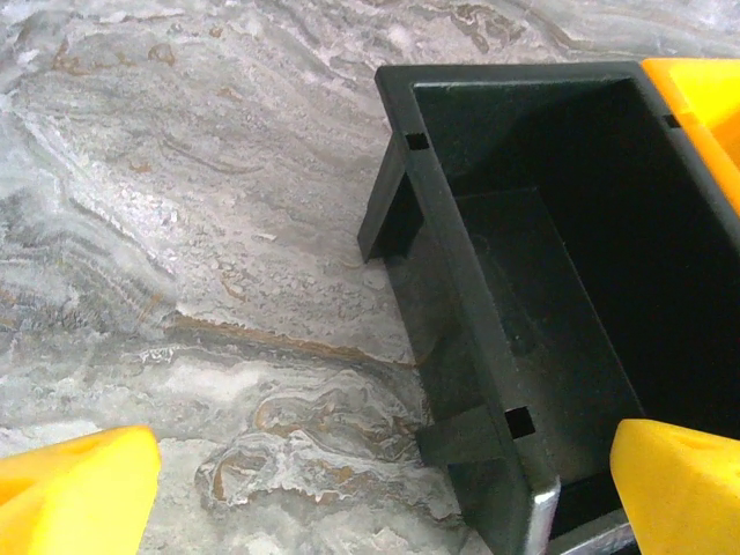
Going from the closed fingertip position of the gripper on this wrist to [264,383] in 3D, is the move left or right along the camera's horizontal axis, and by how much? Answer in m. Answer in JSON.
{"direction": "left", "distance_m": 0.046}

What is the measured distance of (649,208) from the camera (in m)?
0.187

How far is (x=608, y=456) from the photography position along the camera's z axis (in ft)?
0.643

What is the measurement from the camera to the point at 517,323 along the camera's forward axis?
0.214 m

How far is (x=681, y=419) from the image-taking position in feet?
0.625

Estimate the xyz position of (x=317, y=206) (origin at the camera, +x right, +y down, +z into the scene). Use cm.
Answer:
(-2.8, -3.5, 22.1)

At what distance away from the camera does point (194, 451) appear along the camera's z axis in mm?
166

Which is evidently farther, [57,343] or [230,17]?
[230,17]

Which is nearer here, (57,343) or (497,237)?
(57,343)

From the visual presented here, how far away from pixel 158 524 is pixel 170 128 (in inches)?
6.85

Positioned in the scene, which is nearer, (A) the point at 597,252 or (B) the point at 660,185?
(B) the point at 660,185

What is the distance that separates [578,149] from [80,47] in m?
0.256

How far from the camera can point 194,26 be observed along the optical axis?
25.4cm

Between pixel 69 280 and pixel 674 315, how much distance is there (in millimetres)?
248

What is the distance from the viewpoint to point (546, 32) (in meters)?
0.323

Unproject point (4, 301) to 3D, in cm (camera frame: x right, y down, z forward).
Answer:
(-14.3, 0.9, 17.3)

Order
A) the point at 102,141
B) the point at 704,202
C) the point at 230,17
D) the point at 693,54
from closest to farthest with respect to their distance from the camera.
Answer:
the point at 704,202, the point at 102,141, the point at 230,17, the point at 693,54

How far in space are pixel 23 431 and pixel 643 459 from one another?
189 millimetres

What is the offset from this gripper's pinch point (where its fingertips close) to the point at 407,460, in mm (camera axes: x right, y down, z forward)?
(11, 38, 87)

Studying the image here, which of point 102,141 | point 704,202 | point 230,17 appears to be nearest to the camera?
point 704,202

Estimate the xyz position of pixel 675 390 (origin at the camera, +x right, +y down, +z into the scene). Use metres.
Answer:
(0.128, 0.048, 0.191)

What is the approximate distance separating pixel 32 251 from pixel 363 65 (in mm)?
196

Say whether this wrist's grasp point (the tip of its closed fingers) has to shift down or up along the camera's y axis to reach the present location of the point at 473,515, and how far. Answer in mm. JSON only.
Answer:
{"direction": "down", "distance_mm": 50}

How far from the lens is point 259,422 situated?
17.5 cm

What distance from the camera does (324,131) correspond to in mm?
242

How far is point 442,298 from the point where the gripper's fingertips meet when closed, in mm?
69

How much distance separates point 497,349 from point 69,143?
0.689ft
